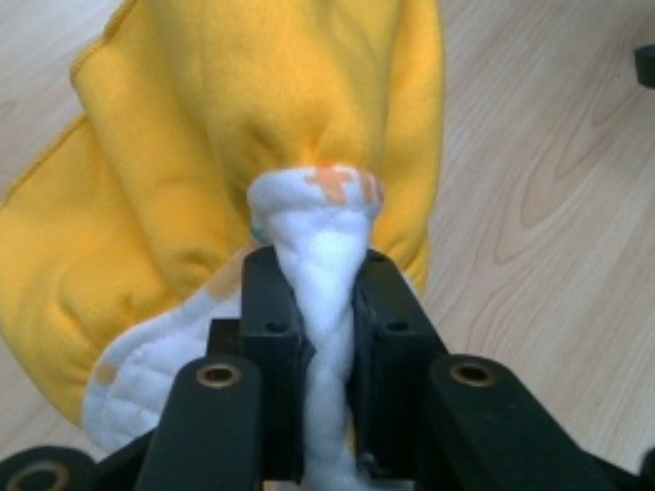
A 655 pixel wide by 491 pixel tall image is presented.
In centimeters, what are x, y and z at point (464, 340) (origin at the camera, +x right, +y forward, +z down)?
(6.4, 26.9, 4.6)

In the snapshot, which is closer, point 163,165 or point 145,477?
point 145,477

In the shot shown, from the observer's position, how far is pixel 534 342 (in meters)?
0.27

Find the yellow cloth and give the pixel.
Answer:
[227,148]

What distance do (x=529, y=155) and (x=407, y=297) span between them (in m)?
0.26

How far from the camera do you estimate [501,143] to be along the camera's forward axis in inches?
12.84

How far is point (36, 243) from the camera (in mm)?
155

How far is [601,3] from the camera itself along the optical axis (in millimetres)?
389

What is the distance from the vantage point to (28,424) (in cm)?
22.3

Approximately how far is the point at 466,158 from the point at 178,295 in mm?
231

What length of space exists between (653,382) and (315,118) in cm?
25.5

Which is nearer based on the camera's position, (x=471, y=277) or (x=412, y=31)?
(x=412, y=31)

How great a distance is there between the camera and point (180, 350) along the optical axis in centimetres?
11.3

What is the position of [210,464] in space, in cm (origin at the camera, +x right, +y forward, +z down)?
(-1.2, 5.5, 2.3)

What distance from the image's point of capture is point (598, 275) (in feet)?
0.97

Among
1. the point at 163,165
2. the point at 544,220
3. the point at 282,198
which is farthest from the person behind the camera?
the point at 544,220

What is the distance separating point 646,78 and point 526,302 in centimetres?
13.0

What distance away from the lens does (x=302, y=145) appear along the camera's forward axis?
0.286 ft
